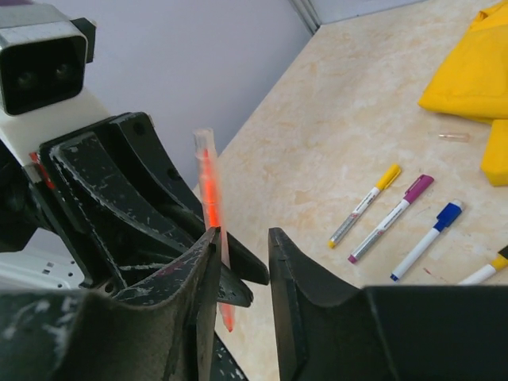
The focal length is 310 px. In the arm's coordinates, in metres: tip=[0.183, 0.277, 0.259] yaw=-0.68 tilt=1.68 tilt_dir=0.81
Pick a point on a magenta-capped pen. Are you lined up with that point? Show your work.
Magenta-capped pen: pixel (422, 182)
Going straight down, the gripper lands at: (410, 372)
Error right in the picture ≈ 0.091 m
Error up in the picture ≈ 0.183 m
Picture right, in the arm's axes = (cos(yaw), sin(yaw)) = (cos(-0.68), sin(-0.68)) = (0.778, -0.629)
Picture up, in the arm's axes = (-sin(yaw), cos(yaw)) = (0.629, 0.778)
Move = error right × picture right + error up × picture up = 0.091 × (0.778, -0.629) + 0.183 × (0.629, 0.778) = (0.186, 0.085) m
Goal = tip + move = (0.183, 0.277) + (0.186, 0.085) = (0.369, 0.362) m
Distance to move = √(0.186² + 0.085²) = 0.205 m
Lined up (within 0.02 m)? 0.205 ≥ 0.02, so no
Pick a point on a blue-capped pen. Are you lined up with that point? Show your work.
Blue-capped pen: pixel (452, 210)
Going straight down, the gripper lands at: (410, 372)
Error right in the picture ≈ 0.102 m
Error up in the picture ≈ 0.131 m
Picture right, in the arm's axes = (cos(yaw), sin(yaw)) = (cos(-0.68), sin(-0.68)) = (0.778, -0.629)
Picture up, in the arm's axes = (-sin(yaw), cos(yaw)) = (0.629, 0.778)
Move = error right × picture right + error up × picture up = 0.102 × (0.778, -0.629) + 0.131 × (0.629, 0.778) = (0.162, 0.038) m
Goal = tip + move = (0.183, 0.277) + (0.162, 0.038) = (0.345, 0.315) m
Distance to move = √(0.162² + 0.038²) = 0.166 m
Lined up (within 0.02 m)? 0.166 ≥ 0.02, so no
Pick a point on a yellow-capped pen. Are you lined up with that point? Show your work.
Yellow-capped pen: pixel (394, 171)
Going straight down, the gripper lands at: (410, 372)
Error right in the picture ≈ 0.070 m, ignoring height (the point only appears left of the landing spot because of the viewpoint)
Error up in the picture ≈ 0.222 m
Picture right, in the arm's axes = (cos(yaw), sin(yaw)) = (cos(-0.68), sin(-0.68)) = (0.778, -0.629)
Picture up, in the arm's axes = (-sin(yaw), cos(yaw)) = (0.629, 0.778)
Move = error right × picture right + error up × picture up = 0.070 × (0.778, -0.629) + 0.222 × (0.629, 0.778) = (0.194, 0.129) m
Goal = tip + move = (0.183, 0.277) + (0.194, 0.129) = (0.377, 0.406) m
Distance to move = √(0.194² + 0.129²) = 0.233 m
Lined up (within 0.02 m)? 0.233 ≥ 0.02, so no
